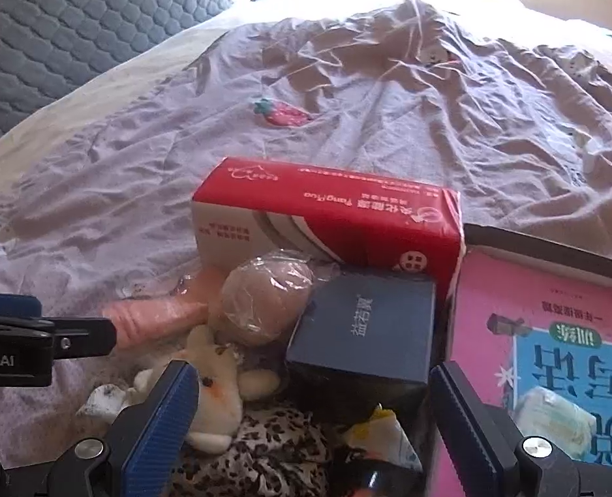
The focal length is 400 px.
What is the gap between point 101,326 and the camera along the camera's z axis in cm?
17.6

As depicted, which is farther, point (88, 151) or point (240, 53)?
point (240, 53)

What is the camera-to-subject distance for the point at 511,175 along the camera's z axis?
413 millimetres

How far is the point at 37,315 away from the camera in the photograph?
0.709 feet

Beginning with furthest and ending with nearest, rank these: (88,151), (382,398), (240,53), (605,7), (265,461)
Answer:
(605,7) > (240,53) > (88,151) > (382,398) > (265,461)

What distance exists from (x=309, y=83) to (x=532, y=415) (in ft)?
1.666

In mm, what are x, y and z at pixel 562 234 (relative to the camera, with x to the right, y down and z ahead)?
(240, -15, 323)

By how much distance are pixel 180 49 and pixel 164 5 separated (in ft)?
0.720

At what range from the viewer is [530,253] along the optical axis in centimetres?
29.6

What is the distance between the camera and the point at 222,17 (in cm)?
95.4

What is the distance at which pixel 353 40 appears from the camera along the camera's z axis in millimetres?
609

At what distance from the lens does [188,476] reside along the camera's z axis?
16.7cm

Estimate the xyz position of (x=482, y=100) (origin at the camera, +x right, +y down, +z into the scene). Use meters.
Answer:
(0.263, -0.224, 0.537)

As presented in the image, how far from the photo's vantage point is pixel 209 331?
0.231m

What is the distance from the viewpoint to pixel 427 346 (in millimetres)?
198

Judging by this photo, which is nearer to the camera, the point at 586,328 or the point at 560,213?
the point at 586,328

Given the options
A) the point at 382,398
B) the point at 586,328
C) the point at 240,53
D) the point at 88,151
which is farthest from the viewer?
the point at 240,53

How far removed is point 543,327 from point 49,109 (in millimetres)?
728

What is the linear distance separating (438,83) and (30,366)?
1.958ft

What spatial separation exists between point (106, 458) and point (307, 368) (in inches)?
5.44

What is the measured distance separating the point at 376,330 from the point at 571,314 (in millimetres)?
185

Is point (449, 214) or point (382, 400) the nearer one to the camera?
point (382, 400)

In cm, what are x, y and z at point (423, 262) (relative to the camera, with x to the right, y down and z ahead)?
(7.0, 0.8, 23.5)
